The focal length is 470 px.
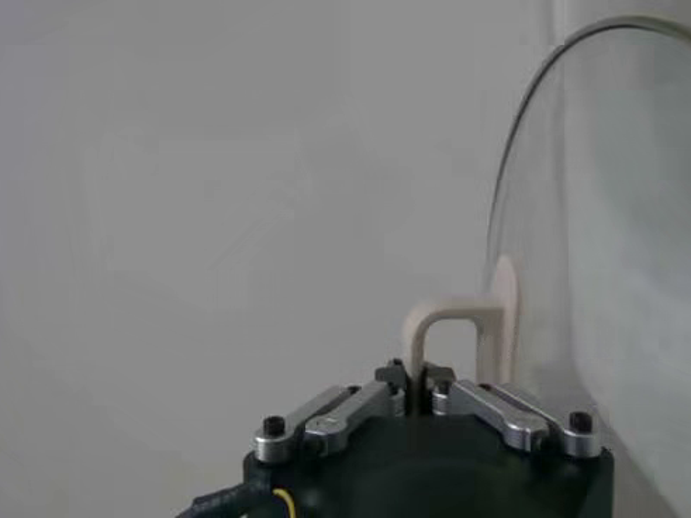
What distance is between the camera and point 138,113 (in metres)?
0.55

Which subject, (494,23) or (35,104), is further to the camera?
(35,104)

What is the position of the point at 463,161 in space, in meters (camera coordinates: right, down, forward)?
(0.135, -0.111, 0.521)

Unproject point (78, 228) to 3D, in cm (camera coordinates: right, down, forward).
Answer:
(-32.1, -3.6, 58.7)

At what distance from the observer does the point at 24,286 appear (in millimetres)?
613

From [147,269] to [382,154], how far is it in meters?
0.32

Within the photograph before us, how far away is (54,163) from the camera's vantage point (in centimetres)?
57.1

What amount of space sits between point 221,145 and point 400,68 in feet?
0.72

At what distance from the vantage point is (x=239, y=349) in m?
0.61

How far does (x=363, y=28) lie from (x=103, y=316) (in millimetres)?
469

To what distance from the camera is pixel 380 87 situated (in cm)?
51.2

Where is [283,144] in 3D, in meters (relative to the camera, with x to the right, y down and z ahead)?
(-0.069, -0.130, 0.538)

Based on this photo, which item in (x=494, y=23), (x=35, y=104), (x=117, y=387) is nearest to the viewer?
(x=494, y=23)

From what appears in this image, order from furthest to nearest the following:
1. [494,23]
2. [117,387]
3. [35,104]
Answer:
[117,387]
[35,104]
[494,23]

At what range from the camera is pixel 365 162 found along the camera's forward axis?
533mm

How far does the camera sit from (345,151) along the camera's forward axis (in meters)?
0.53

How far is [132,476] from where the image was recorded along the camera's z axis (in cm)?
67.0

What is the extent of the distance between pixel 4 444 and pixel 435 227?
66.0cm

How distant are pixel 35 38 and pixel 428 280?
51.4cm

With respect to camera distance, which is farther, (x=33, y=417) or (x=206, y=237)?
(x=33, y=417)

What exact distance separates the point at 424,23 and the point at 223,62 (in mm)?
222

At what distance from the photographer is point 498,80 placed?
1.630 feet

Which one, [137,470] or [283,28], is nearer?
[283,28]
